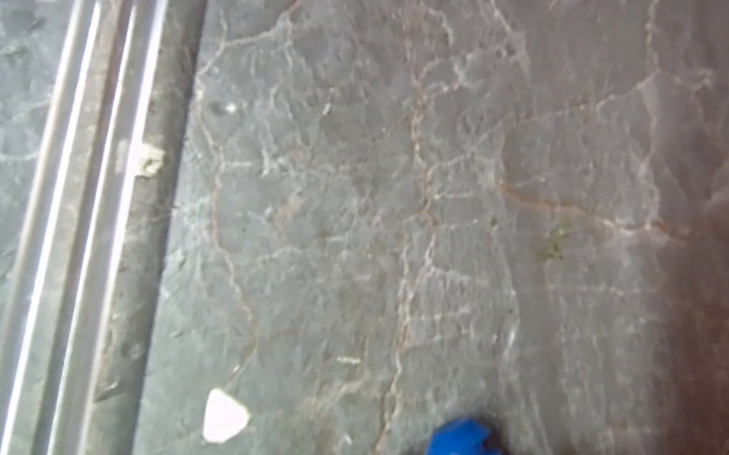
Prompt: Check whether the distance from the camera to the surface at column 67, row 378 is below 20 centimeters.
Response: Yes.

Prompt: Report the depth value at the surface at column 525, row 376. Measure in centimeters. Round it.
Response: It's about 10 centimeters away.

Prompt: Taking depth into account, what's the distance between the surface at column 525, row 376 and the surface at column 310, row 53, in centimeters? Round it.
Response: Roughly 8 centimeters in a straight line.

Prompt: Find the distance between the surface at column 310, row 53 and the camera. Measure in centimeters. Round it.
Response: It's roughly 11 centimeters from the lens.

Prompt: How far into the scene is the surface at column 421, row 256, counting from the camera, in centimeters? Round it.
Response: The depth is 10 centimeters.

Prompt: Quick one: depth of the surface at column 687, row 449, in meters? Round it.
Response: That's 0.10 meters.

